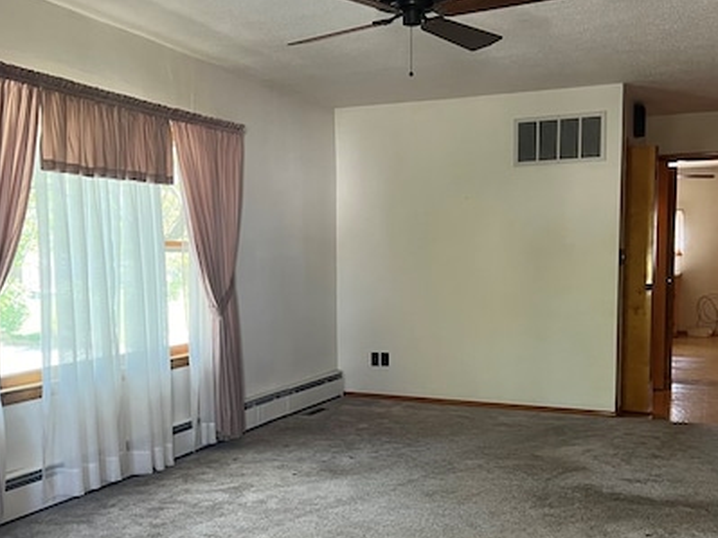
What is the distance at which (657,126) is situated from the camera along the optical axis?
26.3 feet

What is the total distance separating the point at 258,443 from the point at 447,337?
220 centimetres

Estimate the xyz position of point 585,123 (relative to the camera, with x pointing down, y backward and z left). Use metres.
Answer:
(-1.10, -6.51, -1.72)

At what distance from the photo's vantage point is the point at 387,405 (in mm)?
6808

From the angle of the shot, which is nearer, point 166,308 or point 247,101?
point 166,308

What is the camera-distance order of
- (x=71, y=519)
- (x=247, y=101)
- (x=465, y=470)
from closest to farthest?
(x=71, y=519), (x=465, y=470), (x=247, y=101)

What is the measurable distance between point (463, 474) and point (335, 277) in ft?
9.74

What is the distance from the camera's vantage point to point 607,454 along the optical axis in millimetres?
5174

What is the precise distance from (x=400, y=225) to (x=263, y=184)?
1.49 meters

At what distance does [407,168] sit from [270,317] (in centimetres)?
185

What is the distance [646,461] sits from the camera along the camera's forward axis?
4998mm

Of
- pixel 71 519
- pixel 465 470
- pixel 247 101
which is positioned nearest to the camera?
pixel 71 519

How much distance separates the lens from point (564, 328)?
21.8 ft

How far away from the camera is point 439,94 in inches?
264

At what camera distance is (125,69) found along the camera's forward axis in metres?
4.66

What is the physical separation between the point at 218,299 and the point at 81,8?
1913 millimetres

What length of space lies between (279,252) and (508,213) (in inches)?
74.1

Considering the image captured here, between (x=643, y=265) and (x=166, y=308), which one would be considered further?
(x=643, y=265)

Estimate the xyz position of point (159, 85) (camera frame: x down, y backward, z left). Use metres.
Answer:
(-1.09, -4.94, 1.20)

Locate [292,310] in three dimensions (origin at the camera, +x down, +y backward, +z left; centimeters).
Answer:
(33, -652, 53)

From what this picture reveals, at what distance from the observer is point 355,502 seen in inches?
162

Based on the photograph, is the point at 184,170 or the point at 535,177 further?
the point at 535,177

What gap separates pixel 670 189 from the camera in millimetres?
7984
